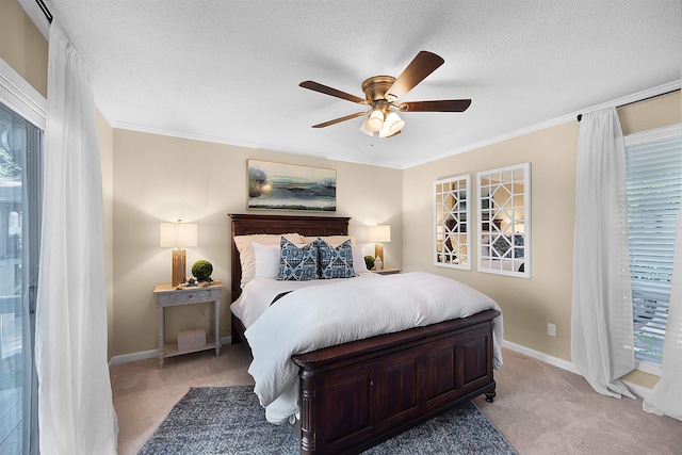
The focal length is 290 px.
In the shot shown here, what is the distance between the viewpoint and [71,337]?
5.44ft

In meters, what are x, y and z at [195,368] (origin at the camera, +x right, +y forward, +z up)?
(-1.49, 3.00, -1.44)

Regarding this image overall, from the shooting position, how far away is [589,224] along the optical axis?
8.77 feet

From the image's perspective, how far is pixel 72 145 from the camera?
66.7 inches

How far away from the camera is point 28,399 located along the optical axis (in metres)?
1.54

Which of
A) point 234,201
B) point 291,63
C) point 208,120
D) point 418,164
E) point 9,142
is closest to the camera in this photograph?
point 9,142

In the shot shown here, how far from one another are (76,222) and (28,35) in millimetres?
981

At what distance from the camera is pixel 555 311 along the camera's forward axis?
3.08 m

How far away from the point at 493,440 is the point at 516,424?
31cm

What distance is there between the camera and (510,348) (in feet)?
11.4

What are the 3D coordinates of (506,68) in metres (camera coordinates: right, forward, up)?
(1.20, 2.12, 1.15)

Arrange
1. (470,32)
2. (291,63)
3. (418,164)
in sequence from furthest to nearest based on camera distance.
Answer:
(418,164), (291,63), (470,32)

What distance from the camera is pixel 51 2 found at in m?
1.52

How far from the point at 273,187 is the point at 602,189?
3.54m

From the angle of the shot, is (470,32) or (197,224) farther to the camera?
(197,224)

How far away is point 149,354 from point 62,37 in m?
3.01

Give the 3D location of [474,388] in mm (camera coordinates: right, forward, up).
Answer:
(1046, 2297, -1259)

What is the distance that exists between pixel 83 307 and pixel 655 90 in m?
4.47

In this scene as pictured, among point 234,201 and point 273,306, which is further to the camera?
point 234,201

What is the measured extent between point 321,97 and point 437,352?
2.25 m

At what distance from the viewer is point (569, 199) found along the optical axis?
2.98 meters

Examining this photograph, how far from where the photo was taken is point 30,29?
5.05ft

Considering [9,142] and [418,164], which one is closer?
[9,142]
